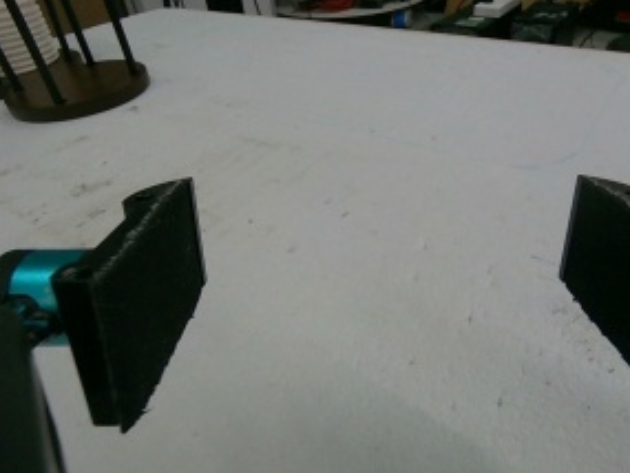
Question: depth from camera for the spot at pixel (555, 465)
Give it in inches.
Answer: 5 inches

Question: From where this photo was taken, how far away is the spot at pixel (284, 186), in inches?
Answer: 10 inches

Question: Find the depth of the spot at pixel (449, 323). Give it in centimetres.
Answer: 16 centimetres

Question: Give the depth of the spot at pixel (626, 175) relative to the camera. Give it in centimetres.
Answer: 22 centimetres

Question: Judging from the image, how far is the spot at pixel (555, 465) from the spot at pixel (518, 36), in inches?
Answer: 64 inches

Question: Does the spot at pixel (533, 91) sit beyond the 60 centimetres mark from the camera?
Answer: no

